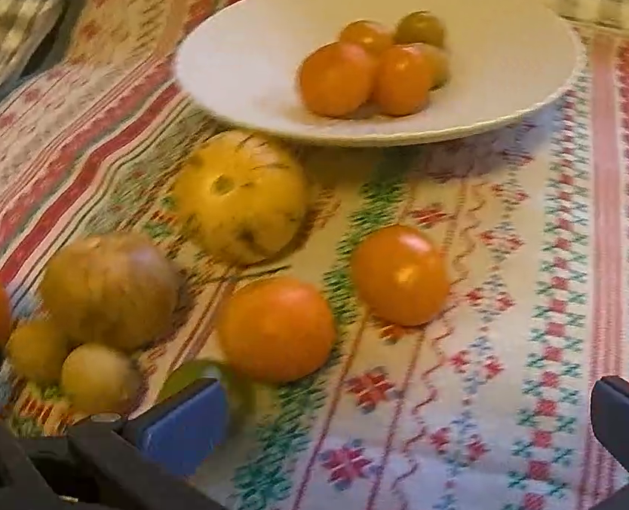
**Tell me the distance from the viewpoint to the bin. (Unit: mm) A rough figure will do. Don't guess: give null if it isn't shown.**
null

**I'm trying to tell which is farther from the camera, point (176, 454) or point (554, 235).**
Point (554, 235) sits farther back.

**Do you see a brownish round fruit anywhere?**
yes

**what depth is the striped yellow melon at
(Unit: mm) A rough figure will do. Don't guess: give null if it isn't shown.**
The striped yellow melon sits about 205 mm away.

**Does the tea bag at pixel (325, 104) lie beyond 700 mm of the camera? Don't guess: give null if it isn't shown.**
null

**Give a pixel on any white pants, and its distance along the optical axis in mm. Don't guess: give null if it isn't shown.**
null

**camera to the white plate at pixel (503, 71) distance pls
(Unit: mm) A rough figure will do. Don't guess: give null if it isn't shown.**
Approximately 271 mm.

